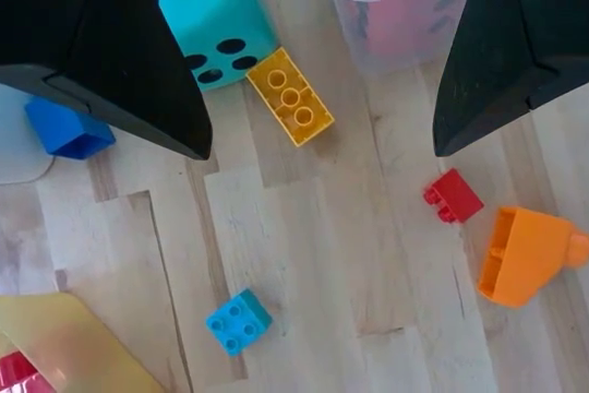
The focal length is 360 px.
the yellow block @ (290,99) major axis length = 2.6 inches
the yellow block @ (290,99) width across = 1.3 inches
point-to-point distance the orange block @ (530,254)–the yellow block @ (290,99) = 7.5 inches
